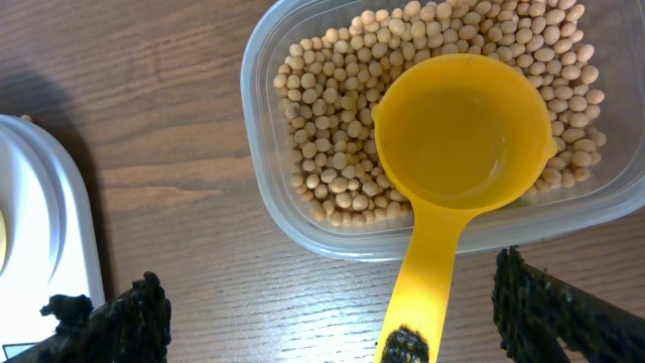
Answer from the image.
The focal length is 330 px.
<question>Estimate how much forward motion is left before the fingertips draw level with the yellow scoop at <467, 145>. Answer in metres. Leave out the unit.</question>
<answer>0.067</answer>
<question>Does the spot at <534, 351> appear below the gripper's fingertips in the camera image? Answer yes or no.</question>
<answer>Yes</answer>
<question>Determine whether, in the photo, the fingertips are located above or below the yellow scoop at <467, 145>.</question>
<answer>Below</answer>
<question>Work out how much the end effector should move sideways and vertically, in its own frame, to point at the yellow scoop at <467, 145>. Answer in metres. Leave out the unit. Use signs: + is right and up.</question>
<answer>(+0.066, +0.025)</answer>
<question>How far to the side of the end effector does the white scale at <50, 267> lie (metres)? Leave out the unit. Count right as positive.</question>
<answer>-0.175</answer>
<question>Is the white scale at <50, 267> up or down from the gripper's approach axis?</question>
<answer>down</answer>
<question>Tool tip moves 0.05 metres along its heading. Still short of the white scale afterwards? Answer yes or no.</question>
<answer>Yes</answer>
